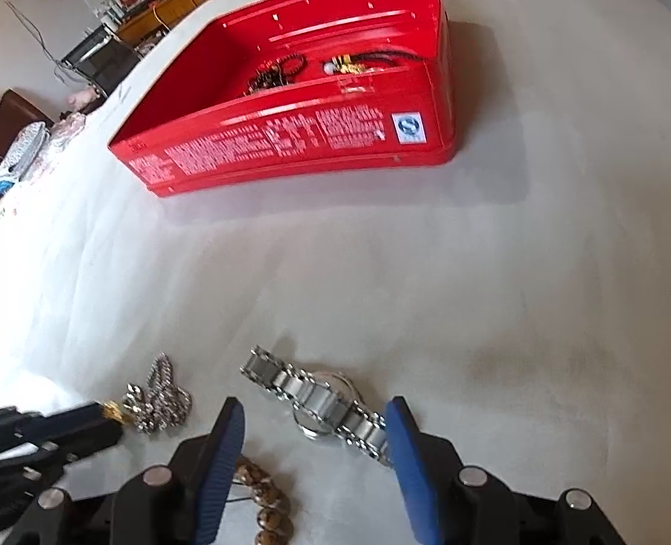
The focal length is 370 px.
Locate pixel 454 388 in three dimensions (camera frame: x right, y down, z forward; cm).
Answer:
(5.0, 4.7, 14.3)

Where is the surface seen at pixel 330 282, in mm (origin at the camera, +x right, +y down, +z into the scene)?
(-3, 5, 189)

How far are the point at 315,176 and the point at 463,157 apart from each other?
0.305 ft

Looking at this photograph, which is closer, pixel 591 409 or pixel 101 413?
pixel 591 409

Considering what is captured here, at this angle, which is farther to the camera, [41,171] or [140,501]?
[41,171]

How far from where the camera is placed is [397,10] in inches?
11.94

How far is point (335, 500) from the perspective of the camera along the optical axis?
0.440 feet

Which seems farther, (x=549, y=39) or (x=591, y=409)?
(x=549, y=39)

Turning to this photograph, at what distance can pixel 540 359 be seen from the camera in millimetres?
137

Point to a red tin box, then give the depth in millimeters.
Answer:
(313, 126), 198 millimeters

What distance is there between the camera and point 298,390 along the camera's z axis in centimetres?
15.6

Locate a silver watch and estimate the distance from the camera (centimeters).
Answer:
(319,400), 14.8 centimeters

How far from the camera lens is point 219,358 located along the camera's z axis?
0.188 metres

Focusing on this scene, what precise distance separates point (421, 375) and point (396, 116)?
0.129 meters

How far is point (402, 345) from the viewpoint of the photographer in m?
0.160

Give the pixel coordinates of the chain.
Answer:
(159, 397)

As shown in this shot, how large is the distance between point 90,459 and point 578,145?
37.0cm

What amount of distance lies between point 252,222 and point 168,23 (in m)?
2.633

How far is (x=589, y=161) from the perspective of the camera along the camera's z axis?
17.5 centimetres

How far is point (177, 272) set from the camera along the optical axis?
23.3cm
